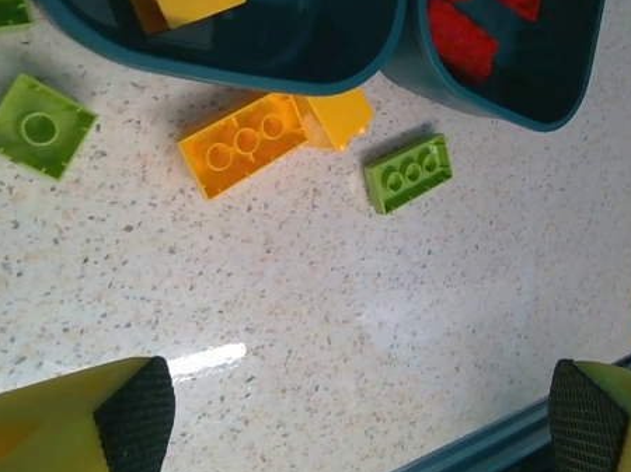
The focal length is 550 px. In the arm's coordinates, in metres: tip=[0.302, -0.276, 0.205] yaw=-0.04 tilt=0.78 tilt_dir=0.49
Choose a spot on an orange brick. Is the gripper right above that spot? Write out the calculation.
Orange brick: pixel (241, 142)
Where the gripper would land: (84, 228)
Offset right in the image ≈ 0.069 m
Offset up in the image ≈ 0.038 m
Image right, in the arm's axes = (cos(yaw), sin(yaw)) = (cos(-0.04), sin(-0.04)) = (0.999, -0.040)
Image up, in the arm's axes = (-sin(yaw), cos(yaw)) = (0.040, 0.999)
Move = offset right * image right + offset up * image up = 0.069 * (0.999, -0.040) + 0.038 * (0.040, 0.999) = (0.070, 0.035) m
Target = tip + move = (0.302, -0.276) + (0.070, 0.035) = (0.372, -0.241) m
Length of the move = sqrt(0.070^2 + 0.035^2) = 0.078 m
Lined up (within 0.02 m)? 0.078 >= 0.02, so no
